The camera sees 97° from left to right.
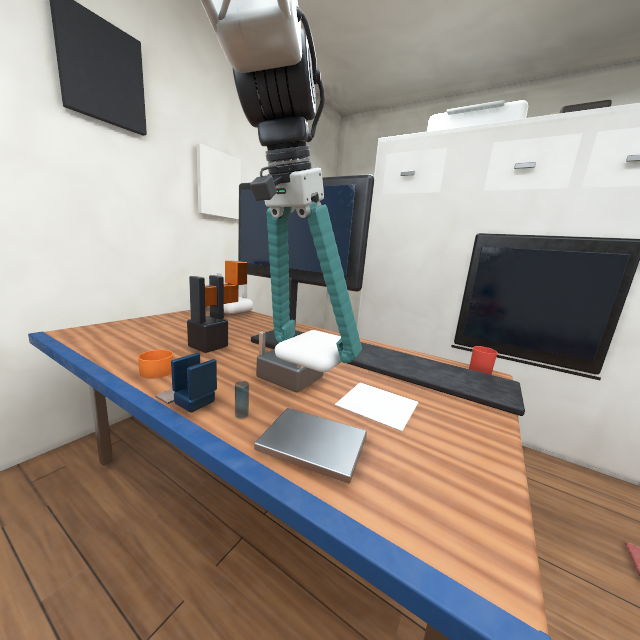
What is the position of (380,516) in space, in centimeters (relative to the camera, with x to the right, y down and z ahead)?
(10.5, 34.0, 48.4)

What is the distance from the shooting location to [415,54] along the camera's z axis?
7.129 feet

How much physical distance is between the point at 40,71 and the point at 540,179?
2.549m

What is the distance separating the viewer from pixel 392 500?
1.699 feet

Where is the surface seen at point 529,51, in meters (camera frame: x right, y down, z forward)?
(1.536, -1.968, 2.050)

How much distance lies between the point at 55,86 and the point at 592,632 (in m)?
3.033

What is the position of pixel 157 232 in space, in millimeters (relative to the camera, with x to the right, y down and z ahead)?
(-1038, -559, 1786)

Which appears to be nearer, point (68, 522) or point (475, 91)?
point (68, 522)

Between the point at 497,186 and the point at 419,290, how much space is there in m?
0.781

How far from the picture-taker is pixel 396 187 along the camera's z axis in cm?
202.9

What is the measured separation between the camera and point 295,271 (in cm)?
120.6

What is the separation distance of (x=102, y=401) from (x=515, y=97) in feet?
12.387

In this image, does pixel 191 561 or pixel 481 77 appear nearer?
pixel 191 561

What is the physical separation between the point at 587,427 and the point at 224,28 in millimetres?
2402

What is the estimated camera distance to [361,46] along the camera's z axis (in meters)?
2.134

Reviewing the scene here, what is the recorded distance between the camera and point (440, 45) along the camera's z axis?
2061mm

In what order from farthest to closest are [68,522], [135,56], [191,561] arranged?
[135,56], [68,522], [191,561]

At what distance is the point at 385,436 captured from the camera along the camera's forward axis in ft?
2.292

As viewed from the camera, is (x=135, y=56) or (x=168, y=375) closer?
(x=168, y=375)

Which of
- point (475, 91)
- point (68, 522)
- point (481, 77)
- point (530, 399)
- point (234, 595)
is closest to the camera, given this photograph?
point (234, 595)

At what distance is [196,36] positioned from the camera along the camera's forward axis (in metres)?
1.757

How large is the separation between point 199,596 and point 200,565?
101mm

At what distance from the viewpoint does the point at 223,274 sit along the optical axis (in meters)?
2.285
